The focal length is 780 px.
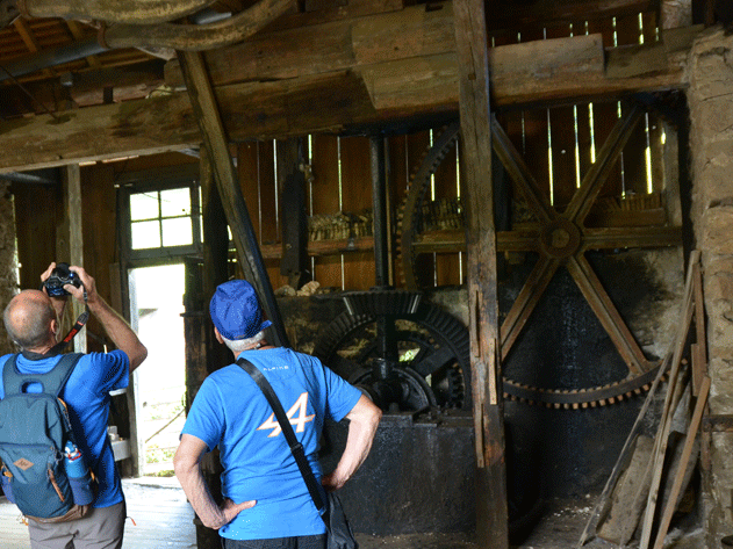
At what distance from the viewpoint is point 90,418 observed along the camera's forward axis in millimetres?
2685

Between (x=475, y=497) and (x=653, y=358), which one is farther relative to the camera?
(x=653, y=358)

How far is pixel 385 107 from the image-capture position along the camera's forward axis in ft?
15.3

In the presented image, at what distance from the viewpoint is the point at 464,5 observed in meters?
4.38

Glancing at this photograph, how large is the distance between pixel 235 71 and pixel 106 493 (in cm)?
301

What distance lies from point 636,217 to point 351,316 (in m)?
2.23

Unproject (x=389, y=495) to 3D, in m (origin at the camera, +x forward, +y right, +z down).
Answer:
(4.88, 0.14, 1.39)

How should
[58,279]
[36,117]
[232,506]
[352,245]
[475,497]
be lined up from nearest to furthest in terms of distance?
[232,506], [58,279], [475,497], [36,117], [352,245]

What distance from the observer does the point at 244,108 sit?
194 inches

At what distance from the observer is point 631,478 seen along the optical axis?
184 inches

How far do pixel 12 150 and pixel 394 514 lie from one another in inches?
144

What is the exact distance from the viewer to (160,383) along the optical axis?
14.7m

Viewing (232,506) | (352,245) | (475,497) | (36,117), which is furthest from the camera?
(352,245)

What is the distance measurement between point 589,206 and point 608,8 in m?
1.36

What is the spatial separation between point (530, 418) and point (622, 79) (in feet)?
8.10

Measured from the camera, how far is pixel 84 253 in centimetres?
822

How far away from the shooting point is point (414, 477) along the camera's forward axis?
484cm

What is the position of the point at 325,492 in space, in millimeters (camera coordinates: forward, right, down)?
(2448, -131, 693)

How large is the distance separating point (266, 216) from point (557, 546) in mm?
4174

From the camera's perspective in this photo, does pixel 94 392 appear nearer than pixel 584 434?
Yes

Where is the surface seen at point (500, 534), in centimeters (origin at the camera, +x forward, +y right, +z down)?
(436, 73, 144)

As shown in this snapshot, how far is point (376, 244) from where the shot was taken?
245 inches

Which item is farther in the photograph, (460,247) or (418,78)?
(460,247)
